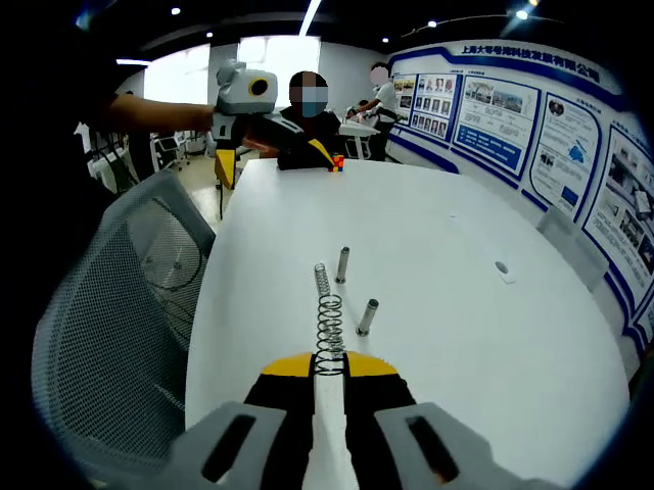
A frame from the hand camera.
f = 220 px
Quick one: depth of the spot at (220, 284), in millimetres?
Around 284 millimetres
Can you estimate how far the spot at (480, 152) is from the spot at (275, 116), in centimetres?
Around 265.6 centimetres
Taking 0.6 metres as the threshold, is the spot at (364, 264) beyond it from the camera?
No
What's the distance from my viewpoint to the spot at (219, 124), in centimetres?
Around 20.0 centimetres
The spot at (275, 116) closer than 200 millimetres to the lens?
No
